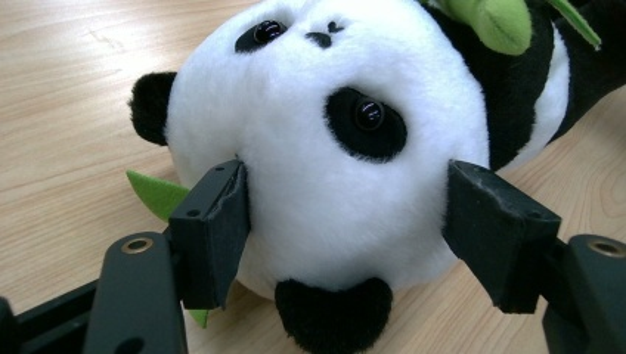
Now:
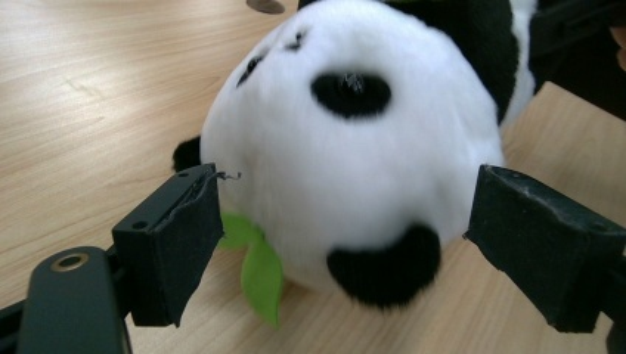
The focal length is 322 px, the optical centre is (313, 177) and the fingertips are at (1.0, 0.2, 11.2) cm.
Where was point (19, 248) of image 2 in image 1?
[26, 187]
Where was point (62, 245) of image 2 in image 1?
[67, 188]
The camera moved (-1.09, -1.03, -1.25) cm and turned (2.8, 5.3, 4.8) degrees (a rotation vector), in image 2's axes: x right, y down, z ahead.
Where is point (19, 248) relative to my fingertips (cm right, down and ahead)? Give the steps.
Same point in image 1: (26, 187)
Lens distortion: small
Without the rotation = (26, 187) rotated by (-2.8, -5.3, -4.8) degrees = (-31, 232)
Disparity in x = -31 − 19 = -50 px
Pixels from centre = -31 − 313 = -344 px
Depth = (focal length × move right − pixels from centre × move ahead) ÷ disparity = (322 × (-1.09) − (-344) × (-1.25)) ÷ (-50) = (-350.98 − 430) ÷ (-50) = -780.98 ÷ (-50) = 15.6 cm
Right of the camera ≈ -14.4 cm
Down from the camera ≈ 3.5 cm
Offset = (right, down, depth) − fingertips = (-14.4, 3.5, 15.6) − (1.0, 0.2, 11.2) = (-15.4, 3.3, 4.4) cm
Would the fingertips close on that exact spot? no
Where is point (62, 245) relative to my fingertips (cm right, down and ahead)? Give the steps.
Same point in image 1: (67, 188)
Lens distortion: small
Without the rotation = (67, 188) rotated by (-2.8, -5.3, -4.8) degrees = (17, 229)
Disparity in x = 17 − 62 = -45 px
Pixels from centre = 17 − 313 = -296 px
Depth = (focal length × move right − pixels from centre × move ahead) ÷ disparity = (322 × (-1.09) − (-296) × (-1.25)) ÷ (-45) = (-350.98 − 370) ÷ (-45) = -720.98 ÷ (-45) = 16.0 cm
Right of the camera ≈ -12.6 cm
Down from the camera ≈ 3.5 cm
Offset = (right, down, depth) − fingertips = (-12.6, 3.5, 16.0) − (1.0, 0.2, 11.2) = (-13.6, 3.3, 4.8) cm
Would the fingertips close on that exact spot? no
